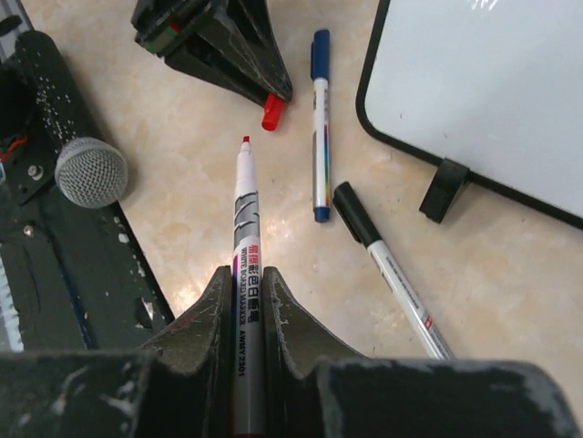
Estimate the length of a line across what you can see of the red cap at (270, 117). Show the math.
Physical size ~ 2.3 cm
Opposite edges: (266, 130), (277, 98)
Apparent size = sqrt((277 - 266)**2 + (130 - 98)**2) = 34 px
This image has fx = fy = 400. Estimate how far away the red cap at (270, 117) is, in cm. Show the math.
Depth = focal length * physical size / apparent size = 400 * 2.3 / 34 = 27.1 cm
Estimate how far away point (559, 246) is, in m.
0.19
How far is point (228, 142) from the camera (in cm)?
29.2
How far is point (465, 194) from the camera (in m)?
0.22
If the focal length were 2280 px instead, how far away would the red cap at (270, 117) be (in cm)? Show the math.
Depth = focal length * physical size / apparent size = 2280 * 2.3 / 34 = 154.2 cm
